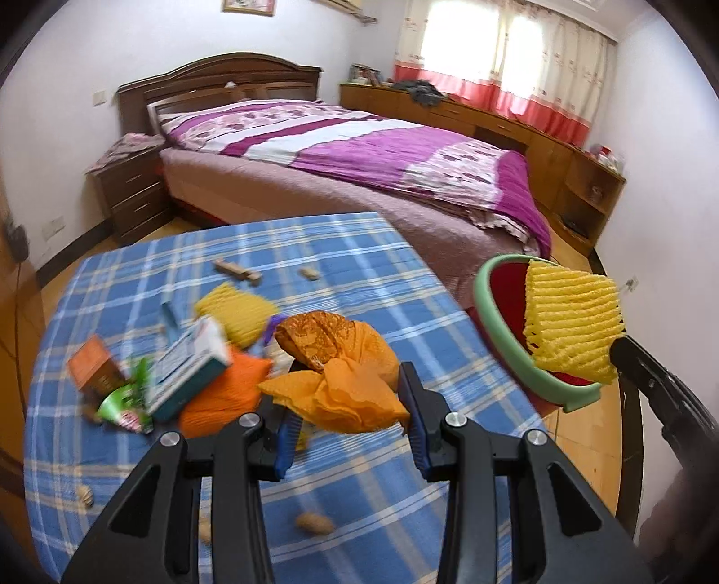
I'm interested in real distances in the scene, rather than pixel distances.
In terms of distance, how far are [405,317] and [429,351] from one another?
0.051 m

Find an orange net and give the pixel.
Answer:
(220, 400)

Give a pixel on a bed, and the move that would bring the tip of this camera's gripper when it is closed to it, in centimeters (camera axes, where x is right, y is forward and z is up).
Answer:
(351,157), offset (-1.8, 73.5, 51.3)

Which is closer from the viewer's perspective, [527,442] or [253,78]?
[527,442]

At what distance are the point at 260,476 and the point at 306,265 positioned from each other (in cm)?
30.3

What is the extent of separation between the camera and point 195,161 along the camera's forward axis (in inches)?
42.01

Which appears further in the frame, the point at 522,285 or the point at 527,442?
the point at 522,285

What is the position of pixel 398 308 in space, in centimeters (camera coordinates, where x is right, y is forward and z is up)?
(4.8, 31.3, -1.3)

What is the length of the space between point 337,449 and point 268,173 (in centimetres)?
97.0

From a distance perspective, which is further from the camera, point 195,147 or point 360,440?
point 195,147

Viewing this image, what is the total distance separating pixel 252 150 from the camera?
101.7 cm

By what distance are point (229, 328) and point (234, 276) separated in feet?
0.320

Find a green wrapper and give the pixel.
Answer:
(126, 400)

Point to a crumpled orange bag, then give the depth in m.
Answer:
(342, 369), 0.098 m

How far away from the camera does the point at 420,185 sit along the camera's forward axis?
2.481 feet

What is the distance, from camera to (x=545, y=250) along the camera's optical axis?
63.0cm

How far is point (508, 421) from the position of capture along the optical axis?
0.216m

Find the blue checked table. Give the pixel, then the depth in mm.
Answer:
(360, 485), 170 mm

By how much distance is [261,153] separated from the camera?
988 mm

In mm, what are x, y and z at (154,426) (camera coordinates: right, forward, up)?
(-173, 171, -111)

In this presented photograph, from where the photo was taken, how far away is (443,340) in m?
0.284

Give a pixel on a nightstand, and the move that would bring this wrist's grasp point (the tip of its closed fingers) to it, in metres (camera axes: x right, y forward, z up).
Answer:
(130,189), offset (-1.282, 0.957, 0.648)

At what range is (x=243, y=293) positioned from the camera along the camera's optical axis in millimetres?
285
